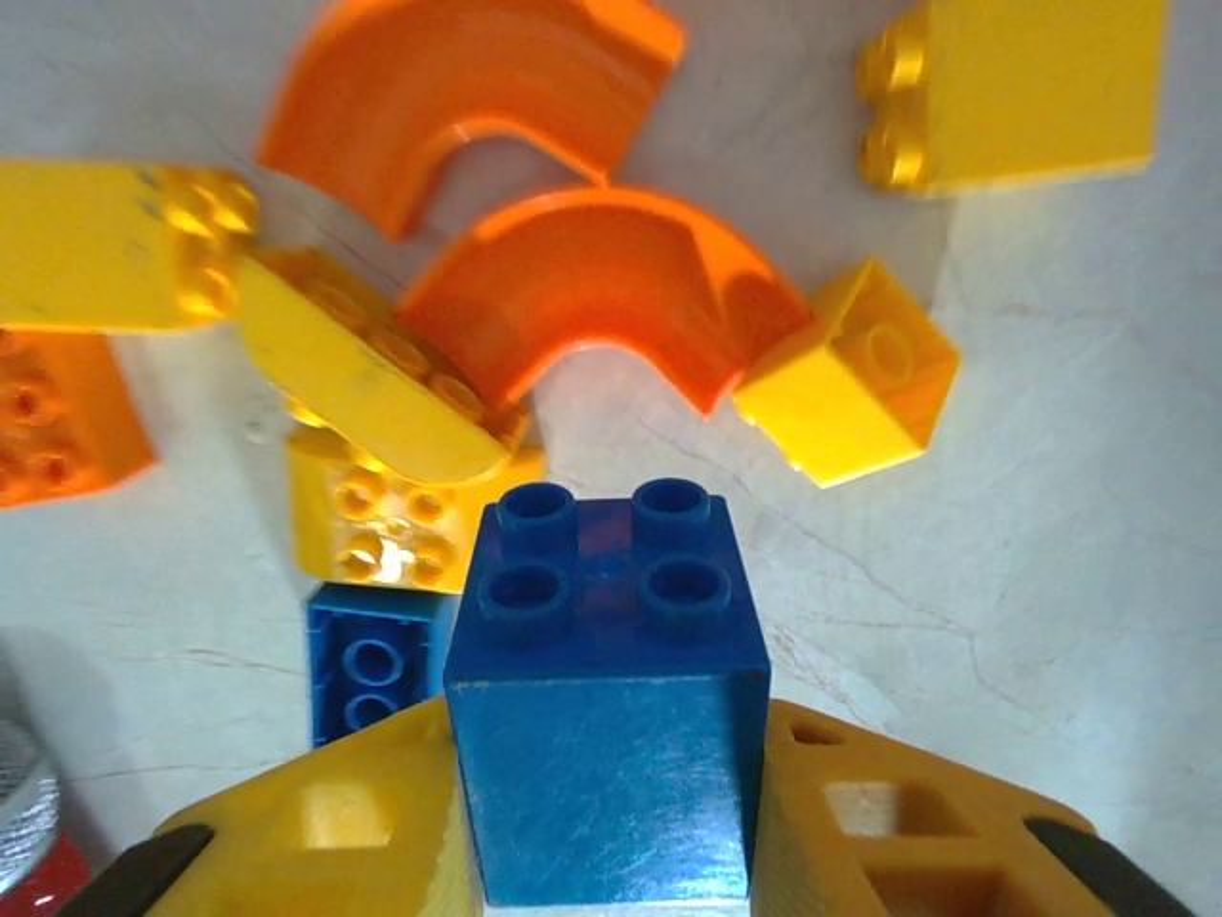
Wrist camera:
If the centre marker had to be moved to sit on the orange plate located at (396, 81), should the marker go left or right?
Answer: left
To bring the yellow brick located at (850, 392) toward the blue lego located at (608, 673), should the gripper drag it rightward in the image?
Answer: no
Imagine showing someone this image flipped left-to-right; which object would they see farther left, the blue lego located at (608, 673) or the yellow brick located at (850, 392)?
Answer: the yellow brick
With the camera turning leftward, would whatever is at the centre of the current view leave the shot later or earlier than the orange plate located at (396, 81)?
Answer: earlier
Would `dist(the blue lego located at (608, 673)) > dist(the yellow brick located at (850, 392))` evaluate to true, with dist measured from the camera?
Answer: no
